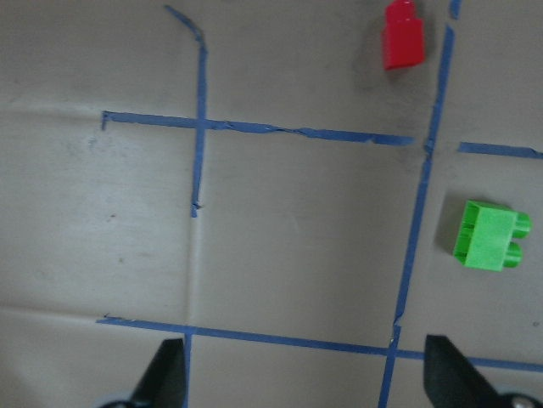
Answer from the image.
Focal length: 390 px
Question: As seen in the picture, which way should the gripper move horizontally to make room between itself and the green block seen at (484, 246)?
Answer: left

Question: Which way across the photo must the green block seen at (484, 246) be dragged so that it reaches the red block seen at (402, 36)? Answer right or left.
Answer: left

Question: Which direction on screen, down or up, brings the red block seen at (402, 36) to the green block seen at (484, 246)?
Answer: down

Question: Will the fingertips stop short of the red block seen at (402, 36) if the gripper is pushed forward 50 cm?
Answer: nope

